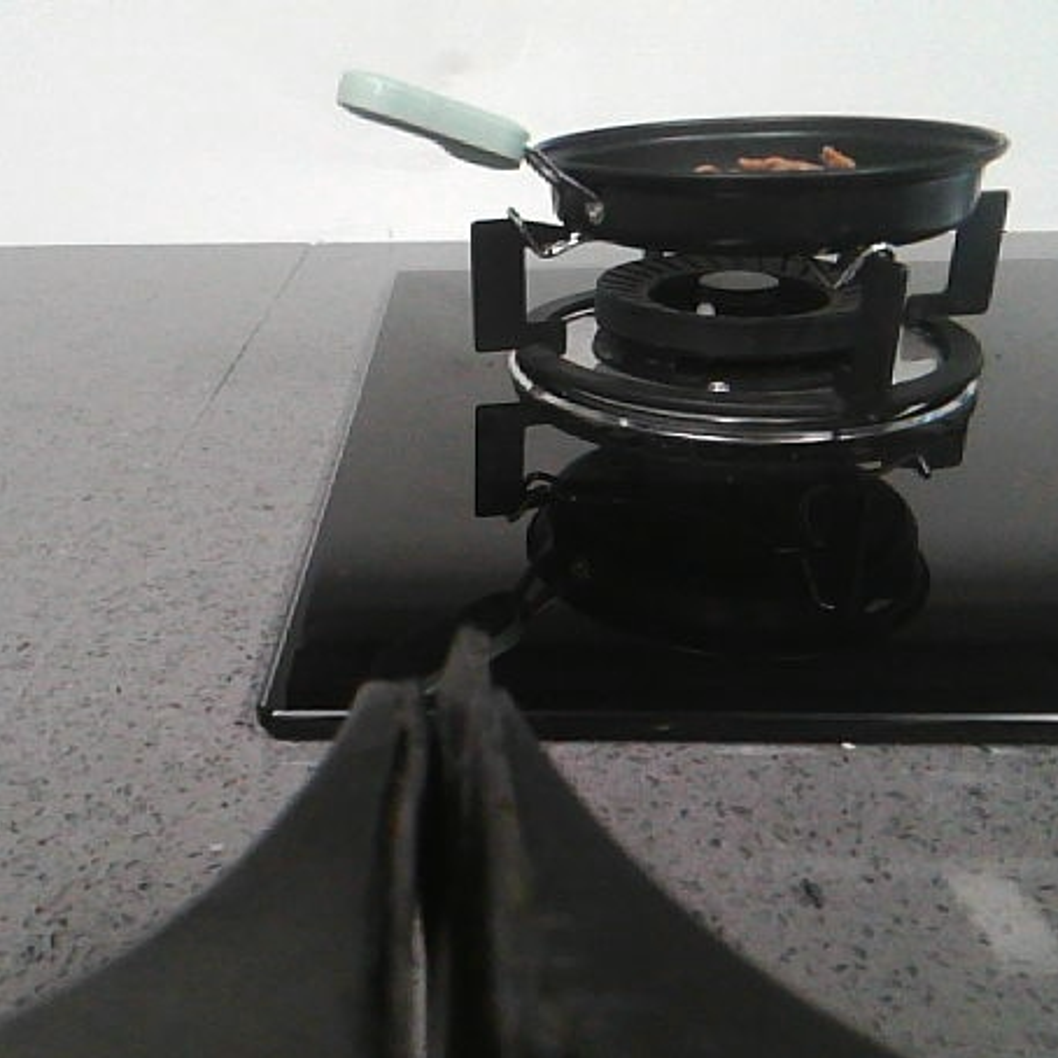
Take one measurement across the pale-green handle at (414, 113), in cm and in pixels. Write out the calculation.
Real size ≈ 6.2 cm
Edge pixels: (338, 86), (522, 152)
Size in pixels = √((522 − 338)² + (152 − 86)²) = 195 px
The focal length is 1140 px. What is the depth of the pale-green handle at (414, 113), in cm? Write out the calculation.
Depth = focal length × real size ÷ size in pixels = 1140 × 6.2 ÷ 195 = 36.2 cm
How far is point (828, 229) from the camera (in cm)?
35.0
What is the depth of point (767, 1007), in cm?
6.4
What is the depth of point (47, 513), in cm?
36.0
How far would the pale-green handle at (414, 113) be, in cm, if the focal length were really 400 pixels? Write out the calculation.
Depth = focal length × real size ÷ size in pixels = 400 × 6.2 ÷ 195 = 12.7 cm
